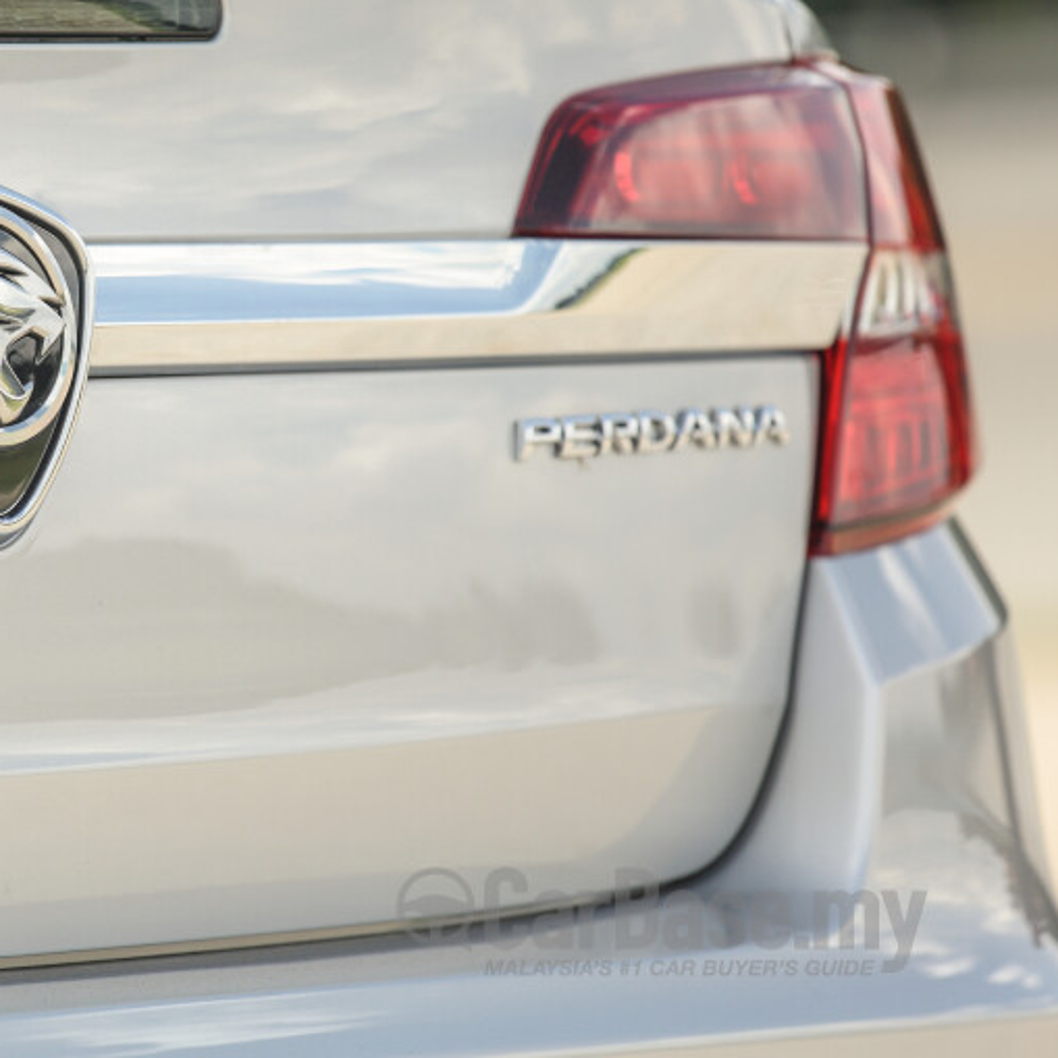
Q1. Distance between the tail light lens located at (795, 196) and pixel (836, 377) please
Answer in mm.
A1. Close to 99 millimeters.

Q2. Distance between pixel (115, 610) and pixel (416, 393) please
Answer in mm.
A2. Close to 194 millimeters.

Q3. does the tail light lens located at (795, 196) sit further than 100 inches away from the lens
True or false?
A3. False

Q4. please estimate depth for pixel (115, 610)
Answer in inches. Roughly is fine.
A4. Depth: 69 inches.

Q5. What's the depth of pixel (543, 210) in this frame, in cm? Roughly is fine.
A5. Around 188 centimeters.

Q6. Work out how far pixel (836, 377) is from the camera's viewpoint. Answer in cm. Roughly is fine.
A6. Somewhere near 194 centimeters.

